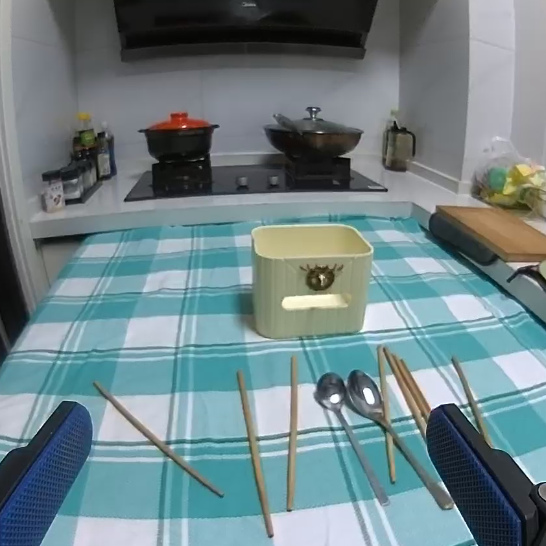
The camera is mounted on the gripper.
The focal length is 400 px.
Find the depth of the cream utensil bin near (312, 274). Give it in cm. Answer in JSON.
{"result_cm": 51.8}
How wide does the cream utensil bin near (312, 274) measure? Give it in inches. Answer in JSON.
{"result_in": 6.2}
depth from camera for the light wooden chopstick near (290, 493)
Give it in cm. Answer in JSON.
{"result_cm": 33.2}
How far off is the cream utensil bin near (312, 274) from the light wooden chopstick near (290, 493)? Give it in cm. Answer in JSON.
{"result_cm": 28.1}
